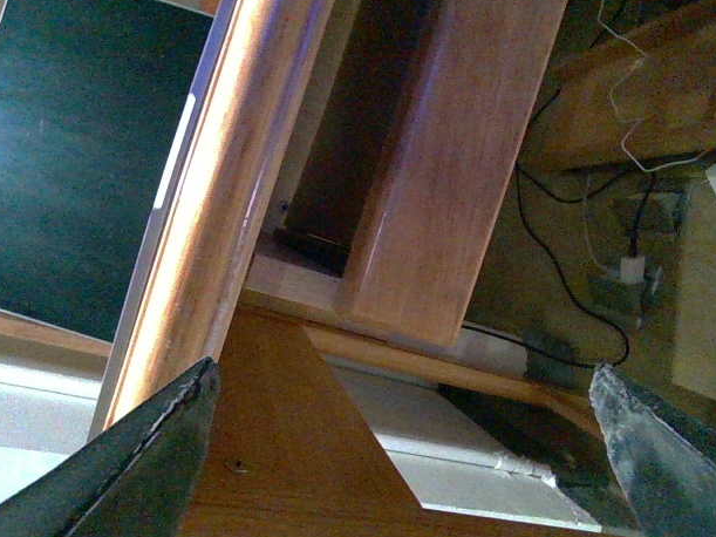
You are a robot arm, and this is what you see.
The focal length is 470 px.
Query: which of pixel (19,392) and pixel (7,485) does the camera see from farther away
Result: Pixel (19,392).
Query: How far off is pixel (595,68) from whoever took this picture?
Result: 96.8 centimetres from the camera.
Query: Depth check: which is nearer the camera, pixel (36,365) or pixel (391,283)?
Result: I'd say pixel (391,283).
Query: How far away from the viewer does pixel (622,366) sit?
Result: The camera is 81.6 centimetres from pixel (622,366).
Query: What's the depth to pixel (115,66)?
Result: Depth: 41.1 centimetres.
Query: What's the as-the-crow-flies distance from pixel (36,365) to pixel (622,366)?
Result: The distance is about 88.4 centimetres.
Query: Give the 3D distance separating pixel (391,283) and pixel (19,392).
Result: I'd say 50.9 centimetres.
